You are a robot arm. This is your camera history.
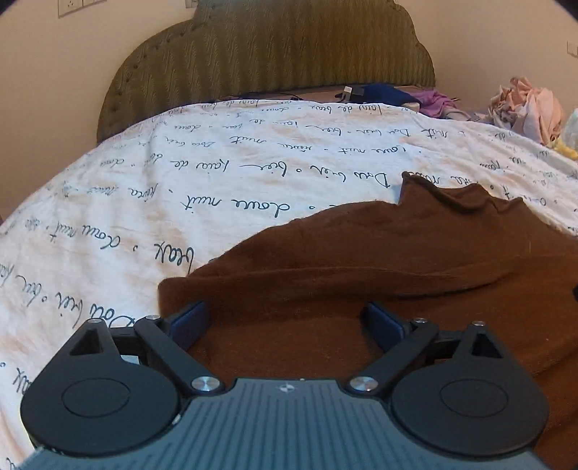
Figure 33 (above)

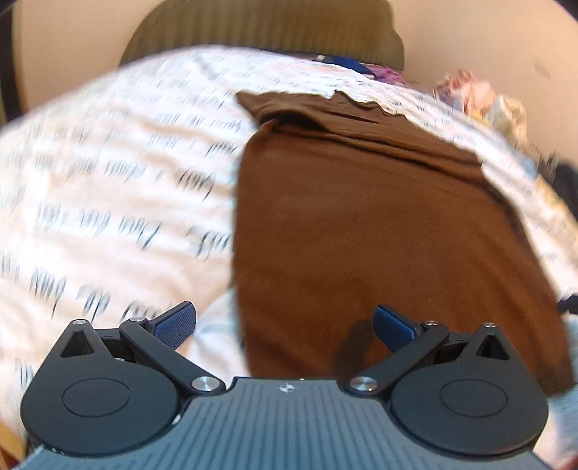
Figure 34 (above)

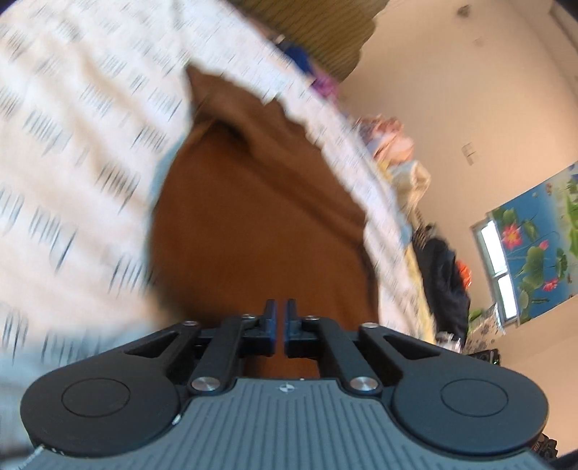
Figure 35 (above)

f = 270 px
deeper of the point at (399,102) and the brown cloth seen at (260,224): The point at (399,102).
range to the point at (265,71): 18.9 inches.
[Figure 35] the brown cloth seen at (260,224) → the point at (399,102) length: 89.2 inches.
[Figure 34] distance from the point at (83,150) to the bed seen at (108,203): 4.1 inches.
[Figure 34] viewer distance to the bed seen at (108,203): 6.8 inches.
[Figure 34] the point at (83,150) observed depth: 8.2 inches.
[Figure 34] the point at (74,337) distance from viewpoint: 2.8 inches.
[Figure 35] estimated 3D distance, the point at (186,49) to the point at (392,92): 86.9 inches.
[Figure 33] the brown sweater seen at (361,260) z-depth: 6.2 inches.
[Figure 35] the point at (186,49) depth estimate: 11.1 inches.
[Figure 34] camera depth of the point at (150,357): 2.7 inches.
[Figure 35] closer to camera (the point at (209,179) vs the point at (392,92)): The point at (209,179).
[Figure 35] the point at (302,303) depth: 10.5 inches.
